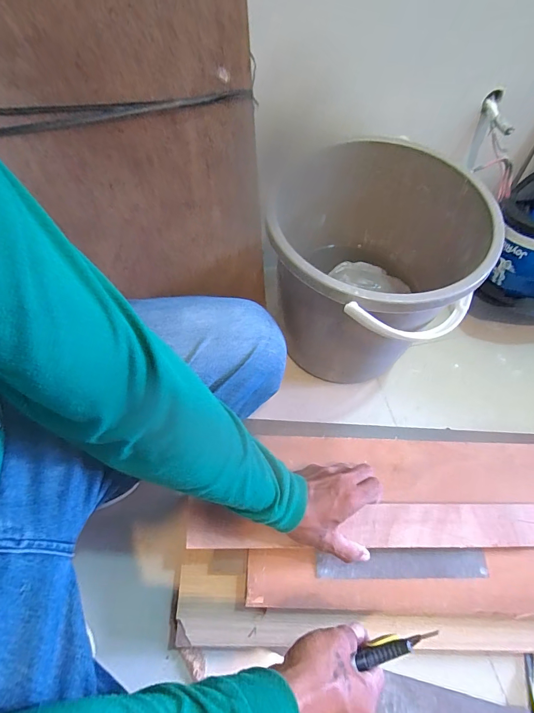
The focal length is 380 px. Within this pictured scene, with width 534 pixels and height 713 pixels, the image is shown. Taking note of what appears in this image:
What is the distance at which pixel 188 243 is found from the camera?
1.489 ft

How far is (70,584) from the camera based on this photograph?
1.058ft

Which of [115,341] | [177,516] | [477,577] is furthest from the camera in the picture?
[177,516]

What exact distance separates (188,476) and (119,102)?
1.106 feet

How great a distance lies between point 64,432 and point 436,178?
1.864 feet

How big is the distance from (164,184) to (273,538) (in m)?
0.427

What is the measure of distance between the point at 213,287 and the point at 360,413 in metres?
0.342

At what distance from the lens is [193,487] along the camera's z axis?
0.361 meters

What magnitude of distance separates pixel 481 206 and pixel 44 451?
593 millimetres

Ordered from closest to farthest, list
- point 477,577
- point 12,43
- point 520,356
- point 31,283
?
1. point 31,283
2. point 12,43
3. point 477,577
4. point 520,356

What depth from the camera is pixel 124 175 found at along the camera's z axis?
386 mm

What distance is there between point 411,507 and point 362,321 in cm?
25.6

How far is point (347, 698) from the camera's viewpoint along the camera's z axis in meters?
0.320

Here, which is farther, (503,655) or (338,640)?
(503,655)

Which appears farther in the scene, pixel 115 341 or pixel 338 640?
pixel 338 640

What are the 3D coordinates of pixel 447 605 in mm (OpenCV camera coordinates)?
(221, 305, 471)

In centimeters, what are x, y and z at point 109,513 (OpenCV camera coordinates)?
(-24.1, 24.0, 58.5)

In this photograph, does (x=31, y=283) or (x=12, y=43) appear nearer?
(x=31, y=283)

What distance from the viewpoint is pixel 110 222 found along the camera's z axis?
1.357ft

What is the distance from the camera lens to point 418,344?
724 mm

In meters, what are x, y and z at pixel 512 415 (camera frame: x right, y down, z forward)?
(0.416, 0.100, 0.651)

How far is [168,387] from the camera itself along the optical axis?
0.305m

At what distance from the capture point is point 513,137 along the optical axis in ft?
2.166
